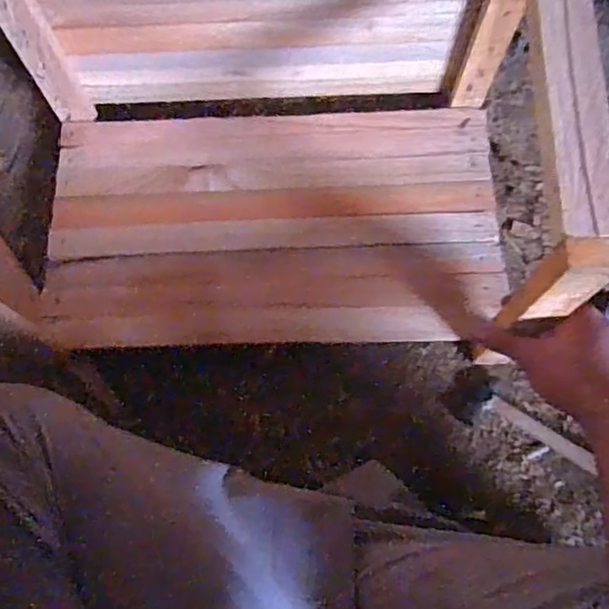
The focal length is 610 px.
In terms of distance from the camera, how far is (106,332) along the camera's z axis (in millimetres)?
663

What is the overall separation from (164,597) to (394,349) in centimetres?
36.3

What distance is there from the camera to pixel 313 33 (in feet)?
2.120

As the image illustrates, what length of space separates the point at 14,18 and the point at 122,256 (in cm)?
25.9

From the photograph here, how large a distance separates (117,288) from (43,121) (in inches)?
10.16

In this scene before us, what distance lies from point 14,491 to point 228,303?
341 millimetres

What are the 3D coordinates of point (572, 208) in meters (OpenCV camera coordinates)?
(0.178, -0.065, 0.427)

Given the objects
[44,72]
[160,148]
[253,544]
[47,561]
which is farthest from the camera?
[160,148]

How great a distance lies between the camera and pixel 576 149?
0.438m

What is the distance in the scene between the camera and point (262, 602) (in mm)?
458

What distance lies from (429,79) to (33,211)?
52.5 cm

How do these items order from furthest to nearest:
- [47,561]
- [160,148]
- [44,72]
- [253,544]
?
[160,148]
[44,72]
[253,544]
[47,561]

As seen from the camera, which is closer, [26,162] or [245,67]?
[245,67]

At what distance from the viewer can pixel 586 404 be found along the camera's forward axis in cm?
47.0

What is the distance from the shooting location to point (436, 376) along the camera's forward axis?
675 mm

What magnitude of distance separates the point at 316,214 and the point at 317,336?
0.474 feet

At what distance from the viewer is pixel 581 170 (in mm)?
434

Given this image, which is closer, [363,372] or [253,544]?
[253,544]

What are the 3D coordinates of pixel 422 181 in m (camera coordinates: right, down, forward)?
(0.134, -0.143, 0.724)

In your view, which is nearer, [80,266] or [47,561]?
[47,561]

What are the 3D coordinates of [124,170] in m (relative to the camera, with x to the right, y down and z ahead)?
(-0.213, -0.157, 0.699)

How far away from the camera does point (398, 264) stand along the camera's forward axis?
70.2cm

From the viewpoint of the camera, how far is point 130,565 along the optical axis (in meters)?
0.426
